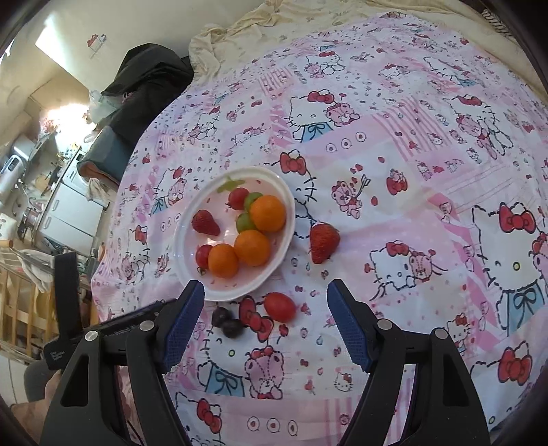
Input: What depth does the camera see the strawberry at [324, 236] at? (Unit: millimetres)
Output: Looks like 201 millimetres.
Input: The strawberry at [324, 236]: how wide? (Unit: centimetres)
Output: I'd put it at 2.9 centimetres.
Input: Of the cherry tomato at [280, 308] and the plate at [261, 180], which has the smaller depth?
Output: The cherry tomato is nearer.
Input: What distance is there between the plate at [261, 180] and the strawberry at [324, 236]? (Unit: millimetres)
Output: My estimate is 139 millimetres.
